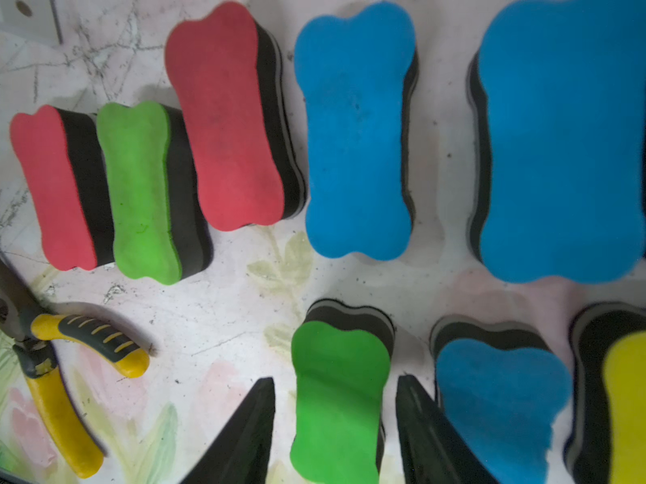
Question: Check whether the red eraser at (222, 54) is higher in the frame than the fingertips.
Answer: Yes.

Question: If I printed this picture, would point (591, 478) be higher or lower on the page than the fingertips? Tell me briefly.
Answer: Point (591, 478) is lower in the picture.

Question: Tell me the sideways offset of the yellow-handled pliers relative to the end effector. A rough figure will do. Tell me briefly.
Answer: Probably 21 cm to the left.

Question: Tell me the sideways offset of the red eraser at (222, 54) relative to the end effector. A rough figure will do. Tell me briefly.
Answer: Probably 4 cm to the left.

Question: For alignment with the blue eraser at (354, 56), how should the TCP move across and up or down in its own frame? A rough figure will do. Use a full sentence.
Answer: 1 cm to the right and 10 cm up should do it.

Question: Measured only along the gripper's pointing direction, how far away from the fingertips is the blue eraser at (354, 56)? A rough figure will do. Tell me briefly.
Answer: About 3 cm.

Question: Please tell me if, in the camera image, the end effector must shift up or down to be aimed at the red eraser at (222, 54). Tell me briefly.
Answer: Head up to aim at the red eraser at (222, 54).

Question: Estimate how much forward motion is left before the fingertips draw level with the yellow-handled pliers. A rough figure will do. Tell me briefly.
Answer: Approx. 7 cm.

